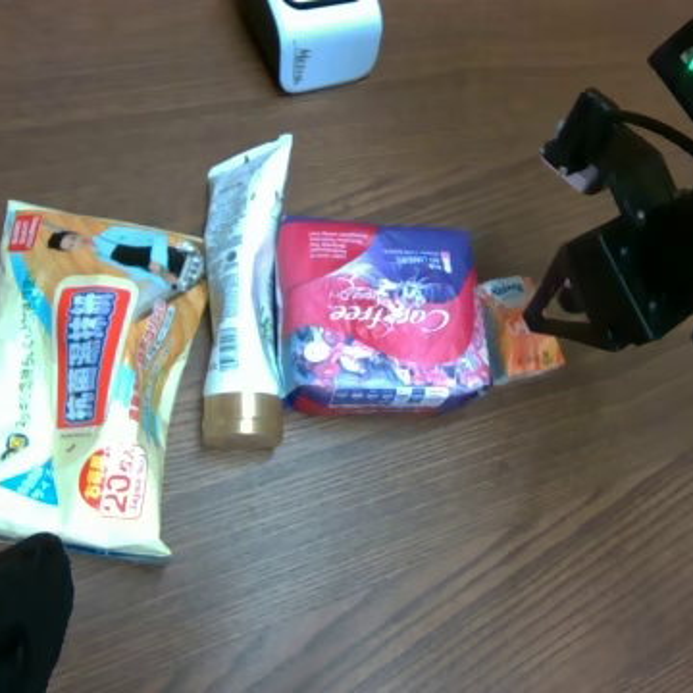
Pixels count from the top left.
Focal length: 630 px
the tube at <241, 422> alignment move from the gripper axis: left: 8.2 centimeters and down: 12.2 centimeters
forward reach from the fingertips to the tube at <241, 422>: 23.0 centimeters
